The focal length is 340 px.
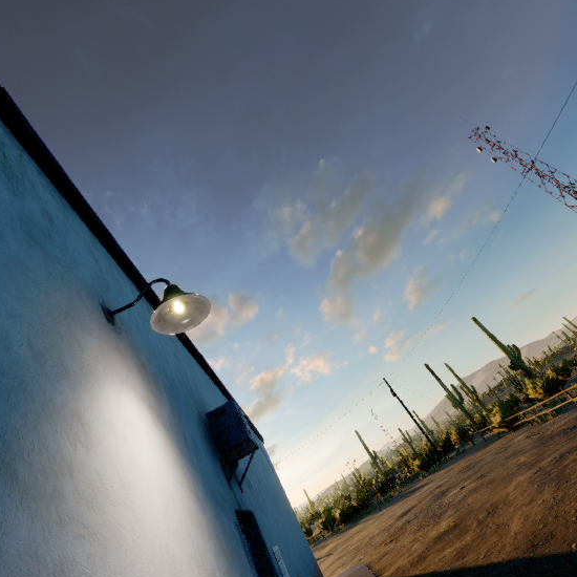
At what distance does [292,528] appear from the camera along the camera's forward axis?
332 inches

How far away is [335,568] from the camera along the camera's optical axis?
1313 centimetres

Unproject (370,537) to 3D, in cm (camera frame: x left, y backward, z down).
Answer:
(-355, -1449, 1080)

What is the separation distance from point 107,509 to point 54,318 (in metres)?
0.97

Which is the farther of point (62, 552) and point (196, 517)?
point (196, 517)

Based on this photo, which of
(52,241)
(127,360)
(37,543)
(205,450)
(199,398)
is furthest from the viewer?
(199,398)

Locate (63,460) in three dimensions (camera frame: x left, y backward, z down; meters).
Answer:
(0.88, -1.31, 0.67)

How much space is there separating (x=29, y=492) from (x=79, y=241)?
2.23 meters

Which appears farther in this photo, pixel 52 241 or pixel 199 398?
pixel 199 398

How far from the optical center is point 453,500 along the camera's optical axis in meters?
11.0

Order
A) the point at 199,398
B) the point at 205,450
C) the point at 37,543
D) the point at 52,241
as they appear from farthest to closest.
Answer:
the point at 199,398
the point at 205,450
the point at 52,241
the point at 37,543

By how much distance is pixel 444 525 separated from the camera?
8904 mm

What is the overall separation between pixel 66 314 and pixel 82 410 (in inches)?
24.5

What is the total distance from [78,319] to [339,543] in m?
24.7

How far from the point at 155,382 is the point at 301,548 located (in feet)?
25.9

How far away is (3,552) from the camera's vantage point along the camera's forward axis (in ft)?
2.96

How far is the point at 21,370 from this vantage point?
1.33 m

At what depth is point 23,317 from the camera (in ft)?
4.97

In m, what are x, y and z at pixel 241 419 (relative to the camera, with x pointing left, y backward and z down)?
(0.60, -4.30, 1.68)

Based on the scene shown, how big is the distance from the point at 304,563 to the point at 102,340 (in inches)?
309

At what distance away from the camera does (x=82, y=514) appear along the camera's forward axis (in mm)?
1268

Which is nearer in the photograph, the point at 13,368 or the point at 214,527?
the point at 13,368

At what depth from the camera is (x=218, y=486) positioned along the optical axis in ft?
11.2
